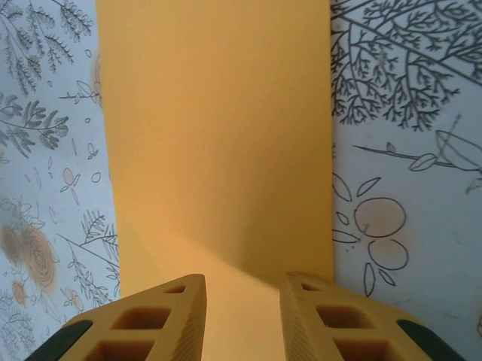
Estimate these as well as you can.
Prompt: sideways and vertical correction to aim the gripper at the paper at column 218, row 135?
Response: left: 0.9 cm, then up: 4.1 cm

Prompt: Would the paper at column 218, row 135 remain out ahead of the end effector after it moves 6 cm forward? True or false?
Response: false

